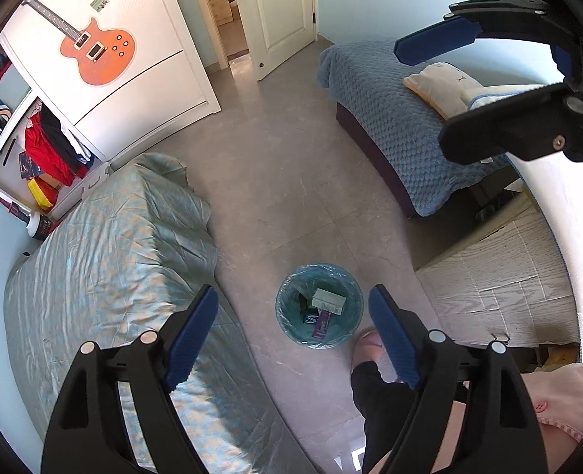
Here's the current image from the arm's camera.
[request] How far does the point at (273, 355) sit from the point at (224, 83) in centimeters?
[reply] 171.2
[request] How far is the point at (273, 355) from where the picture was taken in centimeters?
[reply] 82.7
[request] How far is the point at (224, 83) from me, looking through this camera in centimeters?
[reply] 139.9
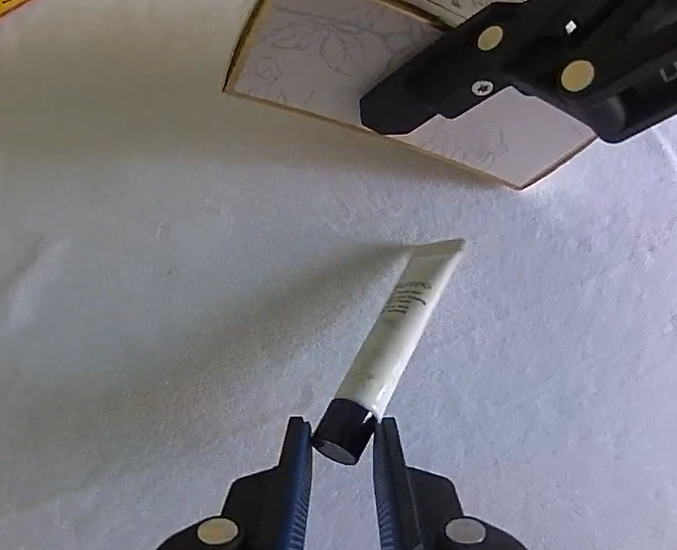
[request] How far does the point at (207, 116) sit from the point at (529, 531) in centimeters?
[reply] 19.2
[request] How far is the point at (496, 47) from where the picture was taken in centimeters?
[reply] 9.7
[request] How far is the point at (42, 83) from me, looking through this camera in centimeters?
[reply] 20.7
